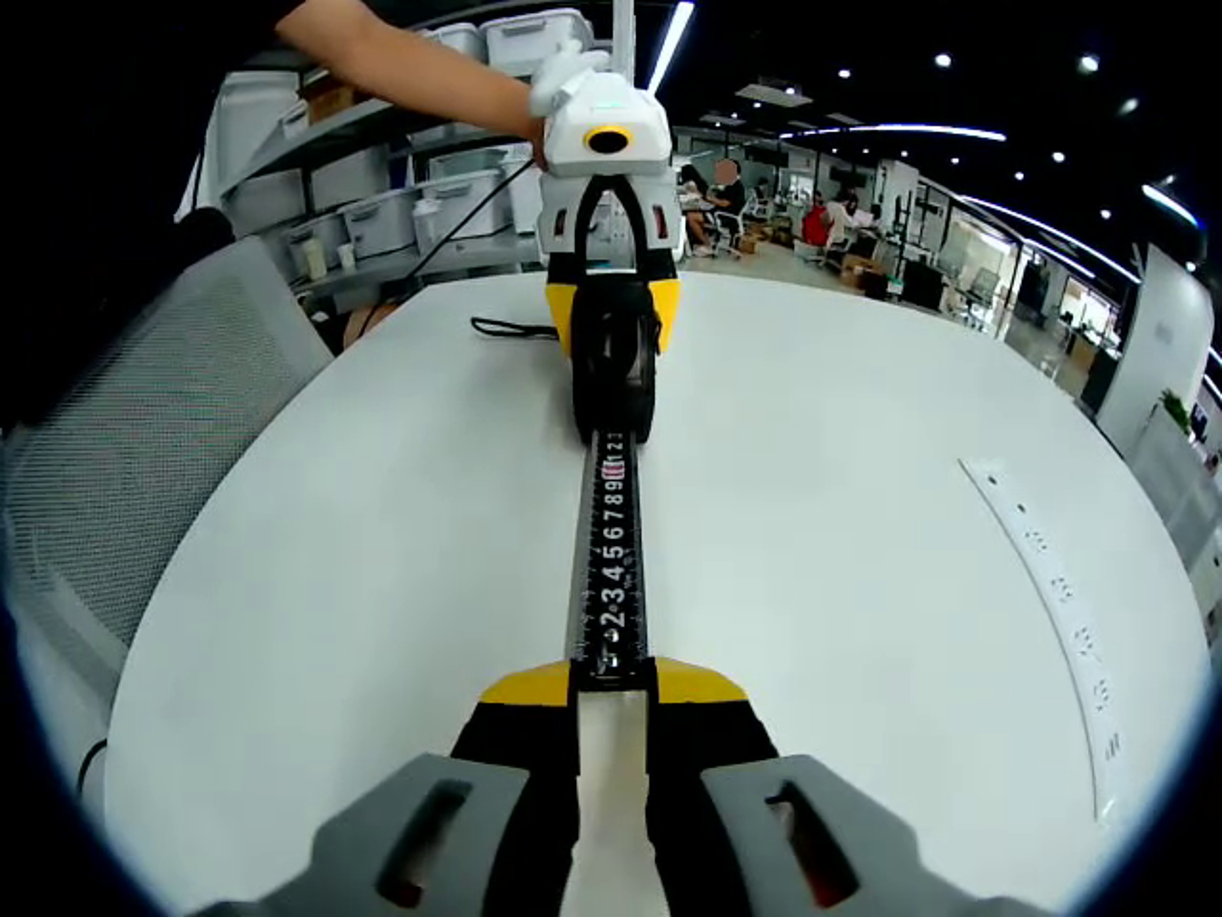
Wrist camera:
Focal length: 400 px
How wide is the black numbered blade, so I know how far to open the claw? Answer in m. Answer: Around 0.022 meters
